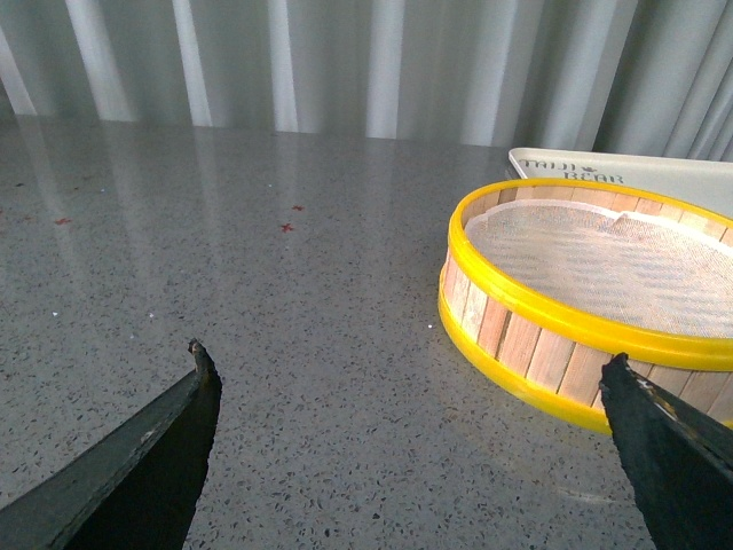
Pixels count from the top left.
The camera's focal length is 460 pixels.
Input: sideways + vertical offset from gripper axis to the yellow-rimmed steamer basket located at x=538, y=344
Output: 0.082 metres to the right; 0.078 metres down
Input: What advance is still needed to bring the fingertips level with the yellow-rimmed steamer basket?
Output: 0.113 metres
